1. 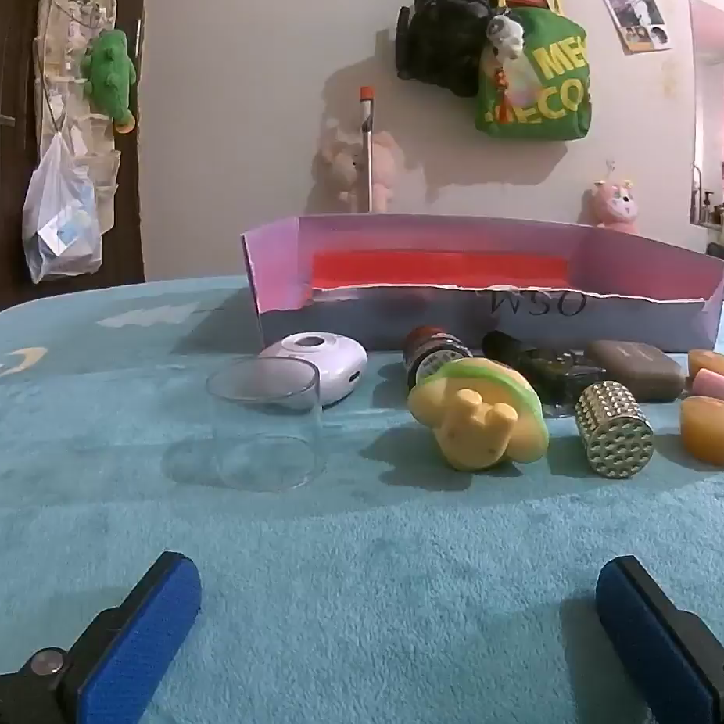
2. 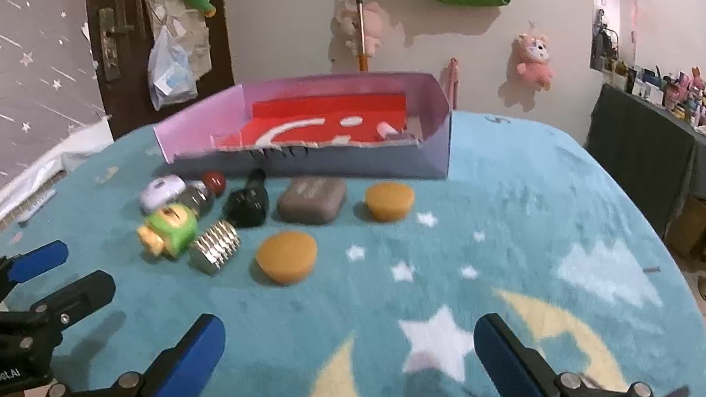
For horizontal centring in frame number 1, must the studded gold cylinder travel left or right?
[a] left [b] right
a

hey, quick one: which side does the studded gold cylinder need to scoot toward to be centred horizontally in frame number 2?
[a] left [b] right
b

